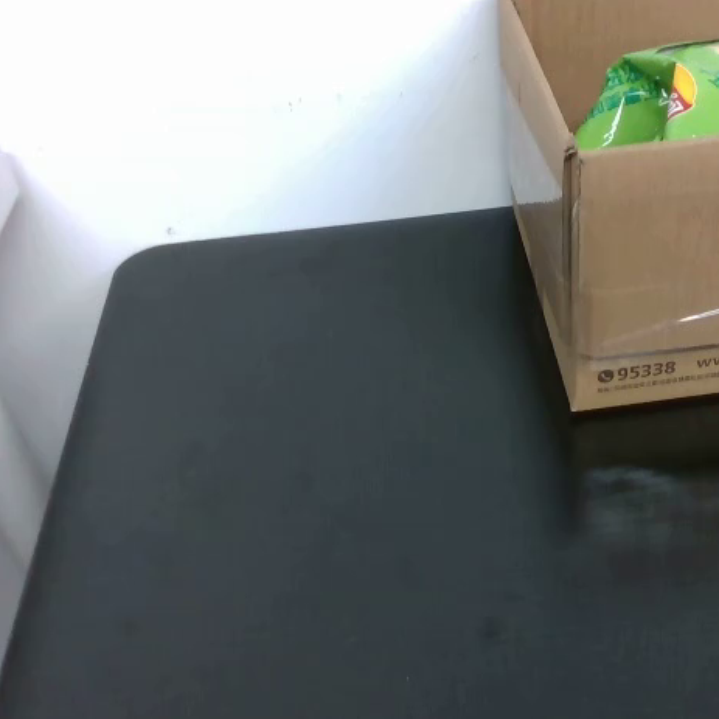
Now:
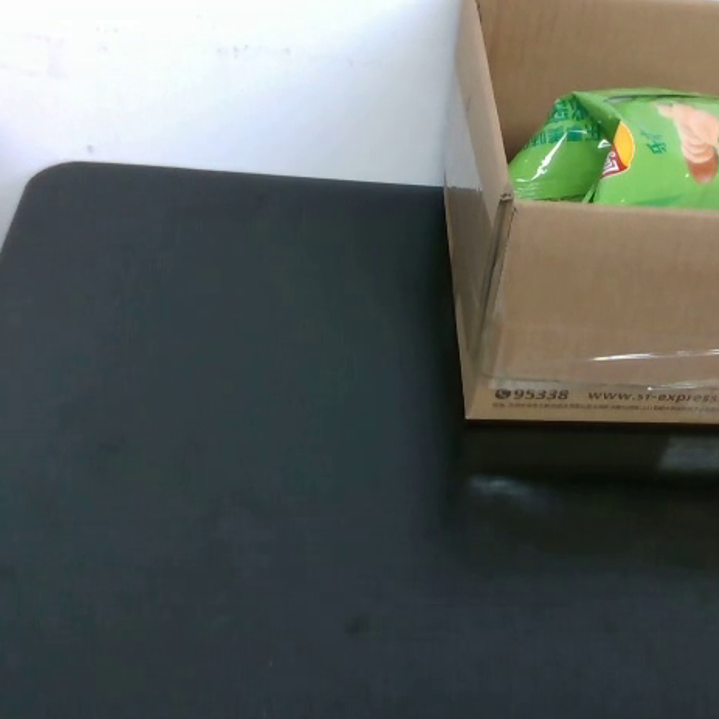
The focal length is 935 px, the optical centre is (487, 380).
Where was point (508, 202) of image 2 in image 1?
[573, 156]
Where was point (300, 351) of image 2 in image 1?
[392, 376]
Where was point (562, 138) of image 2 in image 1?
[621, 104]
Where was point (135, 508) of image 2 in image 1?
[249, 544]
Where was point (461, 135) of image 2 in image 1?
[519, 135]
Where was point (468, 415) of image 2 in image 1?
[573, 407]
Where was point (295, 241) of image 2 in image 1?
[373, 278]
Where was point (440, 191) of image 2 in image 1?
[510, 210]
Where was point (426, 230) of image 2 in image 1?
[501, 247]
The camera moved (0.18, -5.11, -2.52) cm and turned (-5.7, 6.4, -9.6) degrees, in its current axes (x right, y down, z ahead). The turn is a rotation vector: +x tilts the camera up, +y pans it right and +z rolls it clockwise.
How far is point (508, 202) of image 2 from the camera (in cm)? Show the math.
Match in image 1: (573, 156)
Lens distortion: small
With the camera's turn undone = (573, 156) rotated by (5.7, -6.4, 9.6) degrees = (515, 66)
Disparity in y = 66 - 202 = -136 px
Pixels from centre = 66 - 380 = -314 px
Depth = (focal length × move down - pixels from centre × move ahead) / disparity = (935 × (-5.11) - (-314) × (-2.52)) / (-136) = (-4777.85 - 791.28) / (-136) = -5569.13 / (-136) = 40.9 cm
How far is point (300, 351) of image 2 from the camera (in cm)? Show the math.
Match in image 1: (392, 376)
Lens distortion: small
With the camera's turn undone = (392, 376) rotated by (5.7, -6.4, 9.6) degrees = (294, 257)
Disparity in y = 257 - 351 = -94 px
Pixels from centre = 257 - 380 = -123 px
Depth = (focal length × move down - pixels from centre × move ahead) / disparity = (935 × (-5.11) - (-123) × (-2.52)) / (-94) = (-4777.85 - 309.96) / (-94) = -5087.81 / (-94) = 54.1 cm
